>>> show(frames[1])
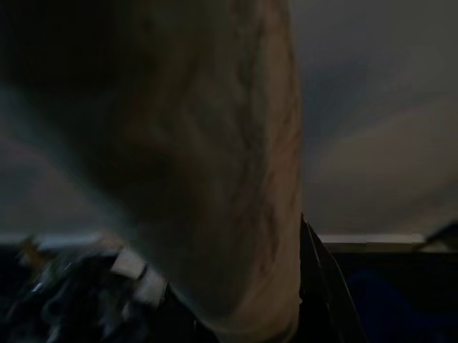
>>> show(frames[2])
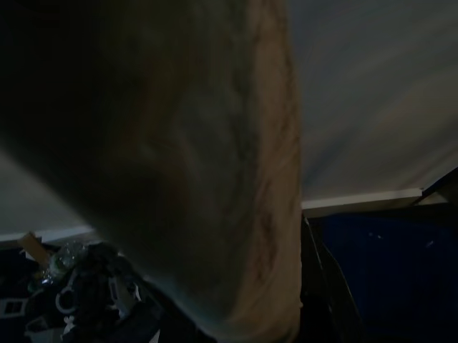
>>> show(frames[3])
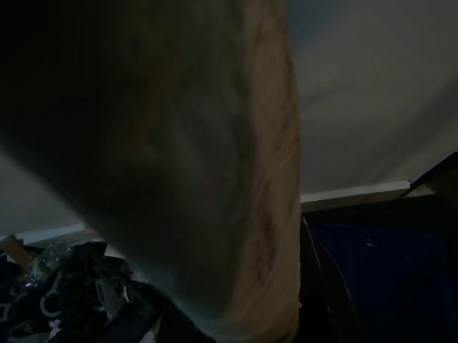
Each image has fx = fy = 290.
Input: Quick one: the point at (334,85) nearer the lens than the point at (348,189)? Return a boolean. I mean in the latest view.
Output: True
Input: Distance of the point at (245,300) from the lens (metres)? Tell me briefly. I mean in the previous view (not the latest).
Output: Approximately 0.07 m.
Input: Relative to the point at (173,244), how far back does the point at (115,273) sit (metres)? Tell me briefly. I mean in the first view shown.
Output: It's 0.58 m farther away.
